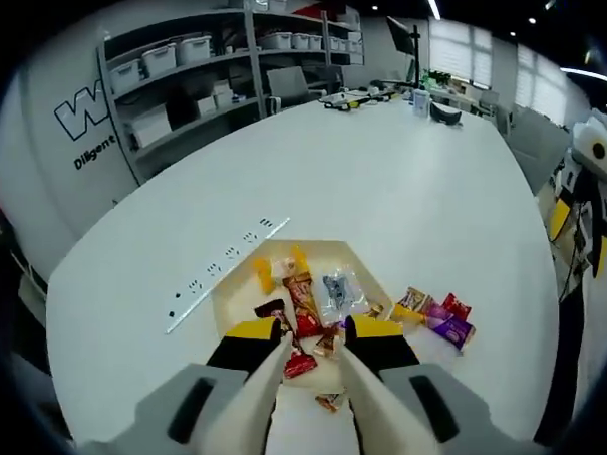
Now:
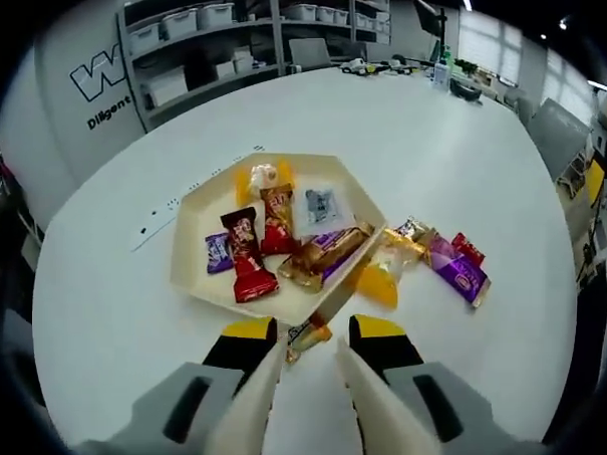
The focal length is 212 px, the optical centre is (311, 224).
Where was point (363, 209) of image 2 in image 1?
[372, 291]
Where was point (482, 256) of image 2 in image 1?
[468, 310]
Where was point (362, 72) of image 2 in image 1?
[345, 108]
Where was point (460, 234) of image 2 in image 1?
[450, 295]
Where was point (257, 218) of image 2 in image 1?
[286, 307]
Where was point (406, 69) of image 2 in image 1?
[385, 96]
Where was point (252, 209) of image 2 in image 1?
[280, 300]
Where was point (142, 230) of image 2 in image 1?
[170, 314]
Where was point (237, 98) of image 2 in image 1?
[226, 149]
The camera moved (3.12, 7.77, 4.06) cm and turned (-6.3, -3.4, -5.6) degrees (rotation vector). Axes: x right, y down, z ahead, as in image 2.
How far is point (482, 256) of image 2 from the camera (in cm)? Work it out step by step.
Same point in image 1: (468, 310)
Lens distortion: too large to triangulate
Estimated depth: about 16.7 cm
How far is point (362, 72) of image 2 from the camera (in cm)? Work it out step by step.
Same point in image 1: (345, 108)
Lens distortion: too large to triangulate
Estimated depth: about 79.5 cm
